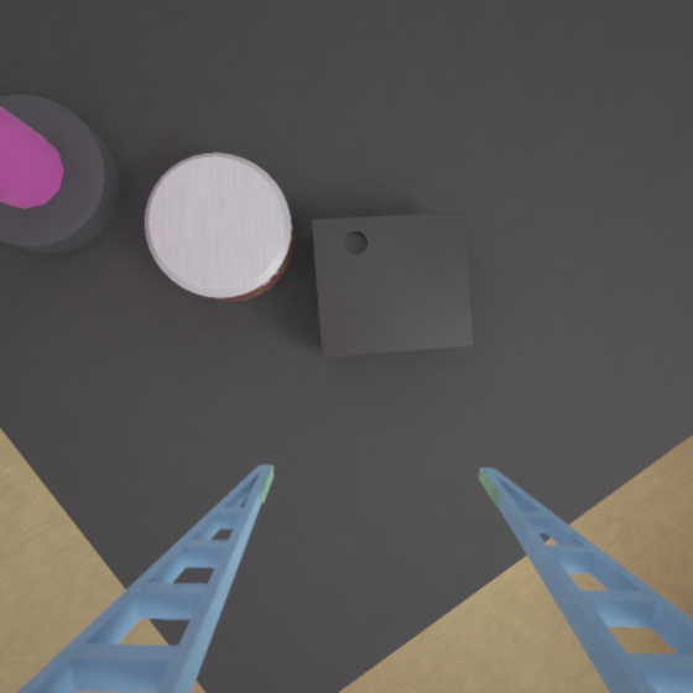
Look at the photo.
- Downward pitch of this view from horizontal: 85 deg
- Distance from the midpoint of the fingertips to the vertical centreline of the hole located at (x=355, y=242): 4.0 in
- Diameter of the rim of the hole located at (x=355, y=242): 0.5 in
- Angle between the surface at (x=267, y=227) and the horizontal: 0 deg
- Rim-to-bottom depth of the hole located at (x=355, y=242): 0.2 in
